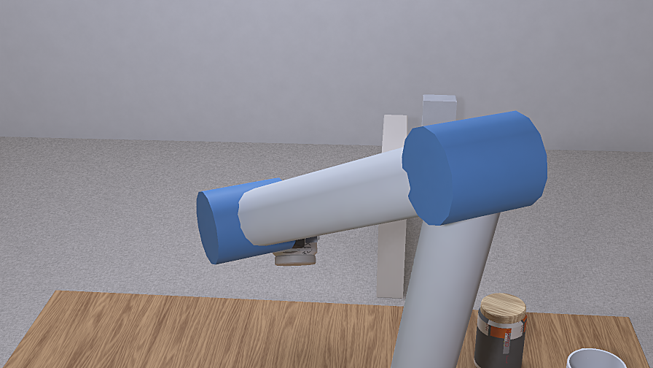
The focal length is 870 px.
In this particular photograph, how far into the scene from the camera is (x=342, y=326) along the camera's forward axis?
5.236ft

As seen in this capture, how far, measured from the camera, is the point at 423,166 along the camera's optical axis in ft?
2.95

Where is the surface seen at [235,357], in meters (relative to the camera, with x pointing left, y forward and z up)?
(0.159, 1.511, -0.301)

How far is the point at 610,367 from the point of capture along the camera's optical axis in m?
1.36

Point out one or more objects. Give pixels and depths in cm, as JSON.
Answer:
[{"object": "jar", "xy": [500, 331], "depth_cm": 141.6}]

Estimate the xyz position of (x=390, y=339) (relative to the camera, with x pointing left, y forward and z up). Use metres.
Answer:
(-0.116, 1.559, -0.279)

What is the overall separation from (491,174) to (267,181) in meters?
0.44

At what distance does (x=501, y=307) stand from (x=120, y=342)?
0.67 m

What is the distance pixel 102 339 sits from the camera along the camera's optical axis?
5.109ft

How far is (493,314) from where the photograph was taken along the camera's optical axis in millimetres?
1414

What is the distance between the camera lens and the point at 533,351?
1528 mm

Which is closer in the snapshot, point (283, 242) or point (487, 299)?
point (283, 242)

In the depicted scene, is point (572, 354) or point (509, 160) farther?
point (572, 354)

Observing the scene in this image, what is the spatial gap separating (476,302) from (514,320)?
1.50 m

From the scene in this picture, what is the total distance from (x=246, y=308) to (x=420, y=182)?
0.82 meters

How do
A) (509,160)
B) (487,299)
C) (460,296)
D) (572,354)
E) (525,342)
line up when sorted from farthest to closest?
(525,342) → (487,299) → (572,354) → (460,296) → (509,160)

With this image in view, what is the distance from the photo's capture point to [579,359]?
1366 millimetres

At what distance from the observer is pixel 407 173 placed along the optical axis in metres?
0.94
